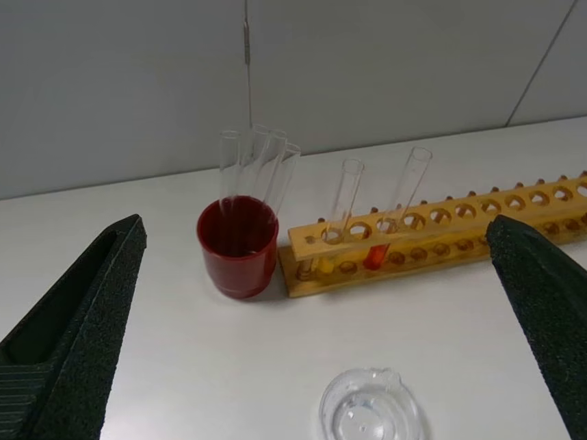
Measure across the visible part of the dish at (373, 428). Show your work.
Physical span ~ 10.1 cm
Edge pixels: (319, 422), (423, 422)
Span in pixels = 423 - 319 = 104 px
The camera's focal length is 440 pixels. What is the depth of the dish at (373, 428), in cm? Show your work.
Distance = focal length * physical span / span in pixels = 440 * 10.1 / 104 = 42.7 cm
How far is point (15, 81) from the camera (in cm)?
46.8
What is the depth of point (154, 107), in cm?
52.6
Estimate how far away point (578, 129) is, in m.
0.68
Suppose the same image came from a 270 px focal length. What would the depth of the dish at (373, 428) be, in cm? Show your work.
Distance = focal length * physical span / span in pixels = 270 * 10.1 / 104 = 26.2 cm
